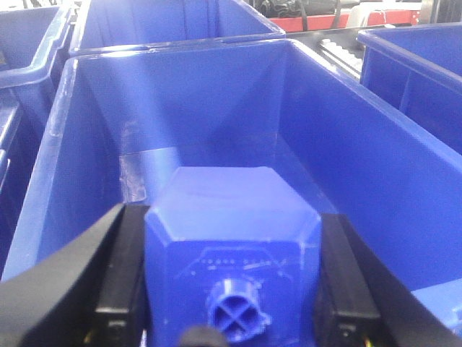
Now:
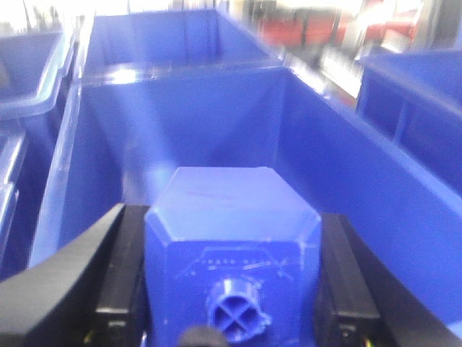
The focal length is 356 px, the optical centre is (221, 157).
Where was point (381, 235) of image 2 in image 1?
[386, 207]
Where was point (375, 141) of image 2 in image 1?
[380, 110]
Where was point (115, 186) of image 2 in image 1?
[113, 163]
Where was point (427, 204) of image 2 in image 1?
[435, 171]
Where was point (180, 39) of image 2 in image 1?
[180, 18]
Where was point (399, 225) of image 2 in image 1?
[405, 196]
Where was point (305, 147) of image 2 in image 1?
[308, 123]
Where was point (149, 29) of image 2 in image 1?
[147, 7]
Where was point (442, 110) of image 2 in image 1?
[449, 81]
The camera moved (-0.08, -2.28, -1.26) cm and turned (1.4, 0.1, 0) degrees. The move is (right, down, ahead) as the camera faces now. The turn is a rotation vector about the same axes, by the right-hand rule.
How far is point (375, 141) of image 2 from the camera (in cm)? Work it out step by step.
Same point in image 1: (380, 110)
Lens distortion: small
Corrected for the turn = (380, 110) rotated by (-1.4, -0.1, 0) degrees = (379, 119)
Disparity in y = 119 - 141 = -22 px
Pixels from centre = 119 - 157 = -38 px
Depth = (focal length * move down - pixels from centre * move ahead) / disparity = (356 * (-2.28) - (-38) * (-1.26)) / (-22) = (-811.68 - 47.88) / (-22) = -859.56 / (-22) = 39.1 cm
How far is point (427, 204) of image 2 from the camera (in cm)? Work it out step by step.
Same point in image 1: (435, 171)
Lens distortion: small
Corrected for the turn = (435, 171) rotated by (-1.4, -0.1, 0) degrees = (434, 180)
Disparity in y = 180 - 204 = -24 px
Pixels from centre = 180 - 157 = 23 px
Depth = (focal length * move down - pixels from centre * move ahead) / disparity = (356 * (-2.28) - 23 * (-1.26)) / (-24) = (-811.68 - (-28.98)) / (-24) = -782.7 / (-24) = 32.6 cm
